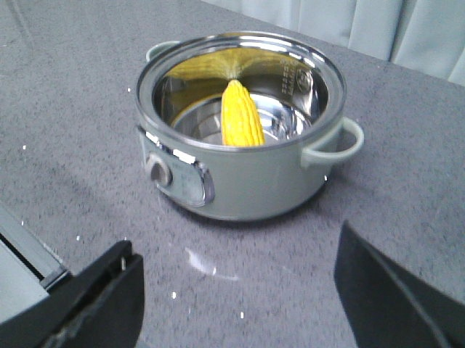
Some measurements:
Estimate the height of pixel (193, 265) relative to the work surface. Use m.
It's 0.000 m up.

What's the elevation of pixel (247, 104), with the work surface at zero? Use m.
Its height is 0.090 m.

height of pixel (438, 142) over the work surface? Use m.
Its height is 0.000 m.

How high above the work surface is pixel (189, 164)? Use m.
It's 0.115 m up.

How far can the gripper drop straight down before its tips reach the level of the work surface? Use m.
The tips are 0.258 m up.

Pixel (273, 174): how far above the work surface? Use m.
Its height is 0.099 m.

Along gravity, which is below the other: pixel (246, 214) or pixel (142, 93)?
It's pixel (246, 214).

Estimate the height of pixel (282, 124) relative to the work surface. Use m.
Its height is 0.046 m.

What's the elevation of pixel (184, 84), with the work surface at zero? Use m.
Its height is 0.092 m.

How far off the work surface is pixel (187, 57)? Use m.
Its height is 0.122 m.

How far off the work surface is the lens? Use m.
The camera is at 0.364 m.

